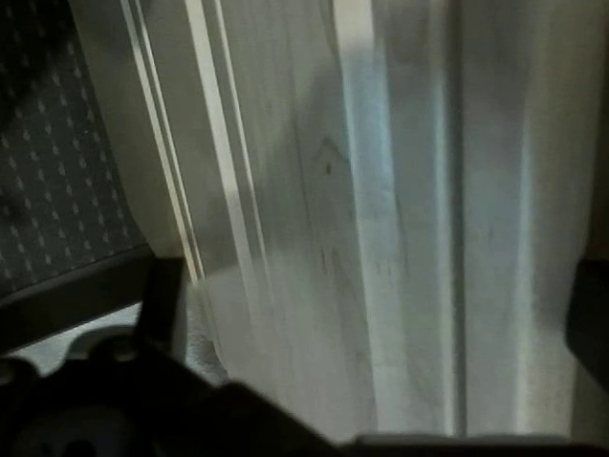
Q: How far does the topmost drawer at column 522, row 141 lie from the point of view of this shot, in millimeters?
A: roughly 143 millimeters
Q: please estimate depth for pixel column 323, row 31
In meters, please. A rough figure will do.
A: roughly 0.20 meters
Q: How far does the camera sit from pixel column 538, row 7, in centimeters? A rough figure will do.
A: roughly 13 centimeters
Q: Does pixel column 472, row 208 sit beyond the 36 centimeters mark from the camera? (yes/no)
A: no
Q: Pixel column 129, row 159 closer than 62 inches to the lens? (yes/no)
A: yes
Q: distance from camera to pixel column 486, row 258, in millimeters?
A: roughly 169 millimeters
